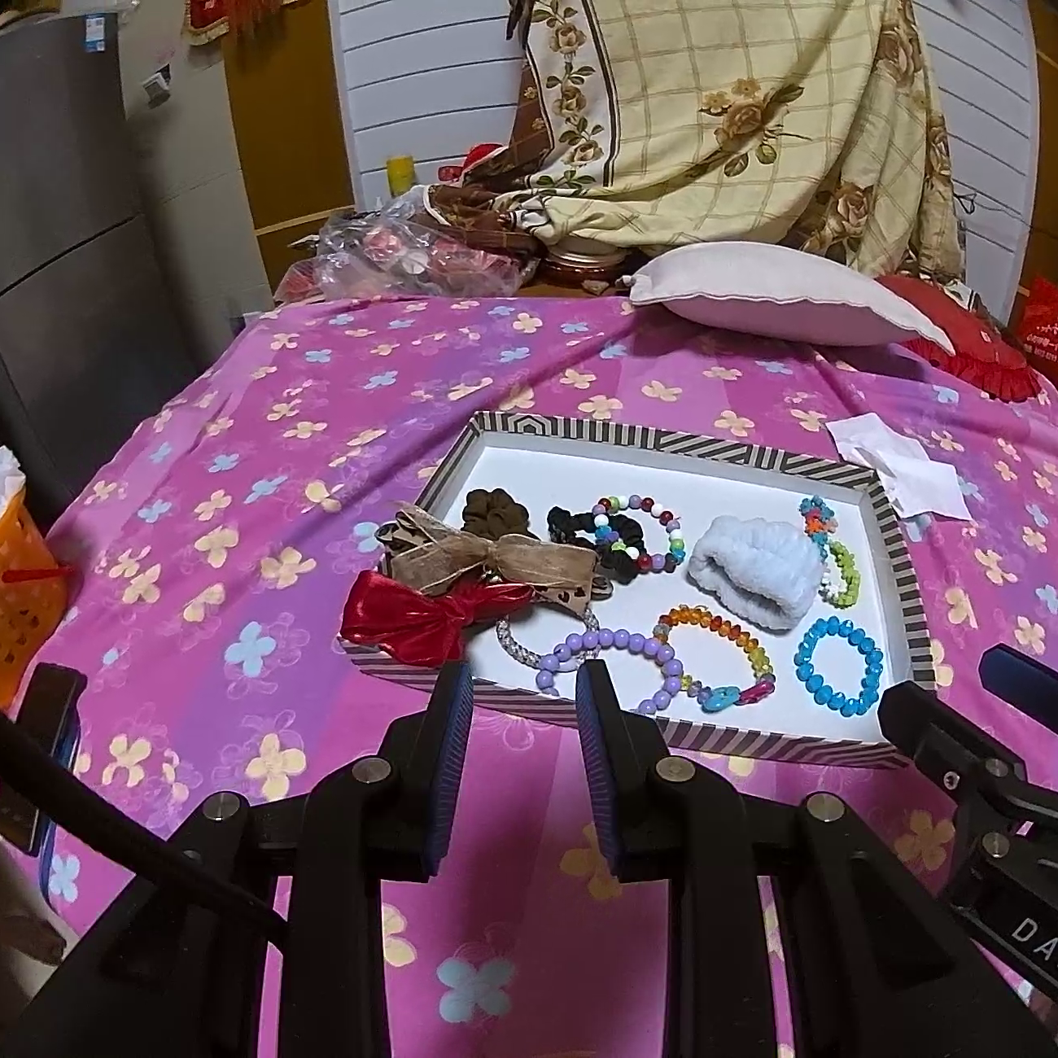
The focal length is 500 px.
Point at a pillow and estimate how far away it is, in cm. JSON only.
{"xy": [754, 288], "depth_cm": 44.9}
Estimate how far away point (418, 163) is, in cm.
90.3
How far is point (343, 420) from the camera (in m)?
0.480
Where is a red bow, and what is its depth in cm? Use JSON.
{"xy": [419, 630], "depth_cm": 25.0}
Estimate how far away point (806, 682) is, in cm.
24.9
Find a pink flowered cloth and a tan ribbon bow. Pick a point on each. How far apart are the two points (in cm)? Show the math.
Pink flowered cloth: pixel (220, 541), depth ≈ 34.5 cm
Tan ribbon bow: pixel (428, 567), depth ≈ 27.9 cm
Offset across the image ≈ 18.8 cm
Depth offset = 34.5 - 27.9 = 6.6 cm
Total distance = √(offset across the image² + depth offset²) = √(18.8² + 6.6²) = 19.9 cm
